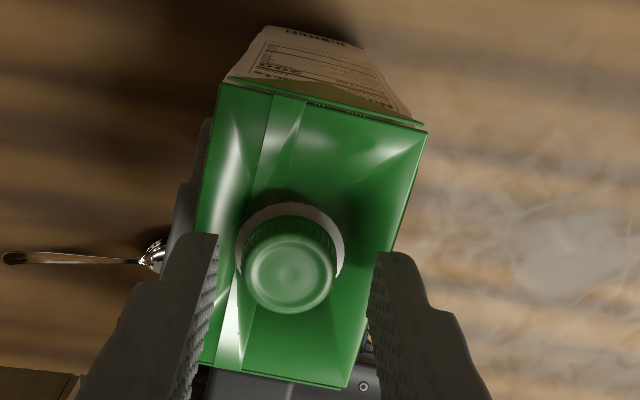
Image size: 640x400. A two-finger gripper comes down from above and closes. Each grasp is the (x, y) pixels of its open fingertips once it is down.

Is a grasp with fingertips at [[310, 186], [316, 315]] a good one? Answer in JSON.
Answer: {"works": true}

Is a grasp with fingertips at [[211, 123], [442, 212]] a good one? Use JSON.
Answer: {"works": false, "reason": "misses"}

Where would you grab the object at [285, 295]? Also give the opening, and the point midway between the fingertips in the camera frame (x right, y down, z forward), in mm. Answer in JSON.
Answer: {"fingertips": [[204, 251], [372, 257]], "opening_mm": 48, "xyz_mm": [-9, 16, 170]}

